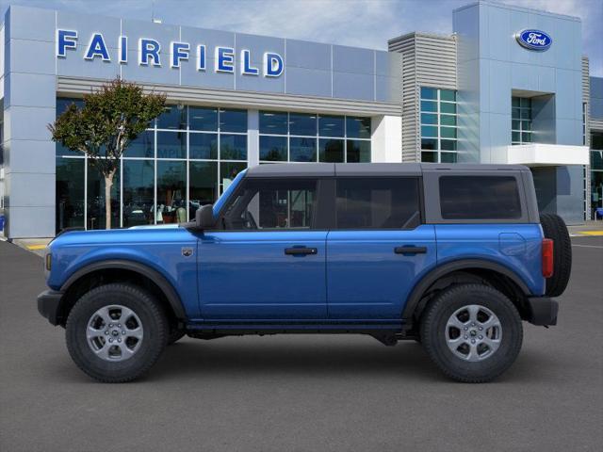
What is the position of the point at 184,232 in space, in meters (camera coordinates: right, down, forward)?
(-0.97, 0.05, 6.14)

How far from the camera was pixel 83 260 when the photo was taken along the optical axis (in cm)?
605

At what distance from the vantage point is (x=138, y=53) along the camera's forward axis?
27094 millimetres

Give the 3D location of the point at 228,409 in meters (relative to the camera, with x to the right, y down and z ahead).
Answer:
(-0.52, 1.29, 5.23)

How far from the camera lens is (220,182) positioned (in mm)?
29688

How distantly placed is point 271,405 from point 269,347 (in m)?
2.28

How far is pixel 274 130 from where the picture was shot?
30.9 meters

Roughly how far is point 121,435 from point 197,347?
3.06m

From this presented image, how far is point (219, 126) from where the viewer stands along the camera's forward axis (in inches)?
1172

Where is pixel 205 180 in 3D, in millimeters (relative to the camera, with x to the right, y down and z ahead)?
(-3784, -1808, 29359)

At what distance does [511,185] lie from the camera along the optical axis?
6.18m

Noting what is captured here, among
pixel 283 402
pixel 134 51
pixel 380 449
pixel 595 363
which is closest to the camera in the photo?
pixel 380 449

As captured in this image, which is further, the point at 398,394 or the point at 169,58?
the point at 169,58

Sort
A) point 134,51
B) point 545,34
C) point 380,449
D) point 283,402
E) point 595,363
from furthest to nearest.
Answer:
1. point 545,34
2. point 134,51
3. point 595,363
4. point 283,402
5. point 380,449

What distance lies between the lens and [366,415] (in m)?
5.05

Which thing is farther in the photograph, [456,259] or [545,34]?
[545,34]

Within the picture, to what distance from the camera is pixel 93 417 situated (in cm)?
504

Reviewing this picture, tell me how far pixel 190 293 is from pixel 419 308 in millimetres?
1918

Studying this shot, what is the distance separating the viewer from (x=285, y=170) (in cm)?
624

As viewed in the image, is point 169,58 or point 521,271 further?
point 169,58

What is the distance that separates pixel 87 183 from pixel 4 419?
23182 millimetres

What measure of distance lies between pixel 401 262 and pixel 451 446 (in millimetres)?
1910

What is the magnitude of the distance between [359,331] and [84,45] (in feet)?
75.4
